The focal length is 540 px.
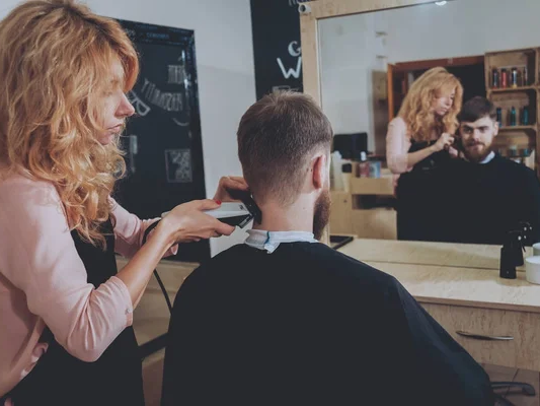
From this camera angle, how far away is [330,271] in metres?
1.09

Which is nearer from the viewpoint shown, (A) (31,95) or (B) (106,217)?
(A) (31,95)

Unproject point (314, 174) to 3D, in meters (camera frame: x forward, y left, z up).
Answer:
(1.19, -0.10, 0.06)

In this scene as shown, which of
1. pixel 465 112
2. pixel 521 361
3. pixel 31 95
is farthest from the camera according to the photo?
pixel 465 112

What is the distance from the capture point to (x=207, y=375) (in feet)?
3.84

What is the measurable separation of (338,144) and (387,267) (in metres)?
0.56

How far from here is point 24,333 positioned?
1143mm

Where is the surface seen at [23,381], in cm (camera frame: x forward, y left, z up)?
(118, 53, -38)

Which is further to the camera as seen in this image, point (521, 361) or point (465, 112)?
point (465, 112)

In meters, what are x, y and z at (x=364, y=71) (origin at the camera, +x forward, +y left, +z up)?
(2.21, -0.39, 0.54)

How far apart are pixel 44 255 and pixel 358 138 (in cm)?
150

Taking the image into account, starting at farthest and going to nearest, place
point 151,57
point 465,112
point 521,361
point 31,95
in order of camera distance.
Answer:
point 151,57 > point 465,112 > point 521,361 > point 31,95

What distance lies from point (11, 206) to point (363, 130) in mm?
1512

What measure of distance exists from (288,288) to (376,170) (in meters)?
1.25

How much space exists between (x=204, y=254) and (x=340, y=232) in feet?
3.49

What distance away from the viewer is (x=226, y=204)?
136 centimetres

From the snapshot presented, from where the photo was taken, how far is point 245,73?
11.1ft

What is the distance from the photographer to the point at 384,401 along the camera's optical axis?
1062mm

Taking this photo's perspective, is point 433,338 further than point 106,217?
No

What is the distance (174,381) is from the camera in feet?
4.03

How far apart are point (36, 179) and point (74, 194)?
9 cm

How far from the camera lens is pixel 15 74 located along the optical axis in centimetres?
105

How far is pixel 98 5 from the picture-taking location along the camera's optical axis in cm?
252
